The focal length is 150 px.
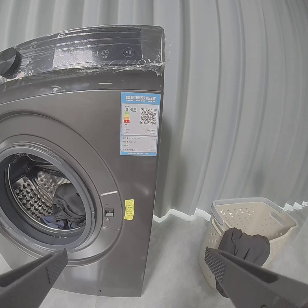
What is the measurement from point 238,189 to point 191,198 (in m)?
0.383

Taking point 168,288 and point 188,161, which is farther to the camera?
point 188,161

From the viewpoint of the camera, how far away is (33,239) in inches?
11.86

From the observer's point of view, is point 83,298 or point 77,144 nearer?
point 77,144

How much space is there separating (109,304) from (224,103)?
1203 mm

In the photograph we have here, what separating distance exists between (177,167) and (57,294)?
95.9 cm

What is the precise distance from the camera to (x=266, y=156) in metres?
0.998

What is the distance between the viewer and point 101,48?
21.1 cm

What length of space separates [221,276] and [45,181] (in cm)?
72.9

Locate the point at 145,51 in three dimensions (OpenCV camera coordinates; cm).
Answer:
(-0.9, -16.9, 22.0)

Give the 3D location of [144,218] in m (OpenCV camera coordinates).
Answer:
(-0.018, 0.143, 0.307)

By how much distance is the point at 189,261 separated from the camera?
64.5 centimetres

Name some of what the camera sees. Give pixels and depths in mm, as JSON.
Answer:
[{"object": "drum", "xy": [32, 187], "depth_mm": 525}]

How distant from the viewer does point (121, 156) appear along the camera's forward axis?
0.873ft

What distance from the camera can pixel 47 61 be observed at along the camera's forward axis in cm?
19.9

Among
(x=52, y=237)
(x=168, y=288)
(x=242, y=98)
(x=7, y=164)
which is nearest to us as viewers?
(x=7, y=164)

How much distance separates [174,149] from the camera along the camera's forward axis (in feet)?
2.906

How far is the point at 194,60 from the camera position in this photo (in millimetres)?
813
